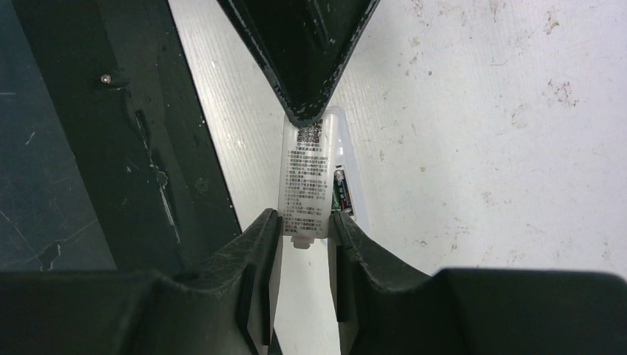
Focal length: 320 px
### Let me know the depth of point (25, 186). In millimeters, please. Return JSON.
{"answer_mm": 312}

### Camera-to-point (393, 55) range? In millimeters, please. Return JSON.
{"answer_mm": 309}

### What's the spatial distance between point (171, 70) and point (425, 168)? In millimeters, please. Return JSON.
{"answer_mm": 267}

### Ranking point (229, 257) and point (567, 106) by distance from the camera, which comes out farther? Return JSON.
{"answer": "point (567, 106)"}

